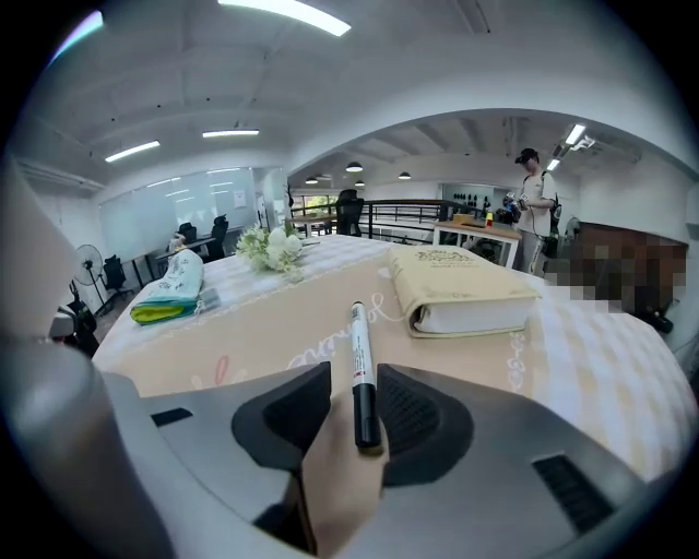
nearer item, the book at (x=459, y=289) vs the pen at (x=359, y=361)	pen
viewer distance to point (x=288, y=159) (inches)	159
point (x=295, y=311) depth (inches)	8
line length the book at (x=459, y=289) to the pen at (x=359, y=361) (inches)	5
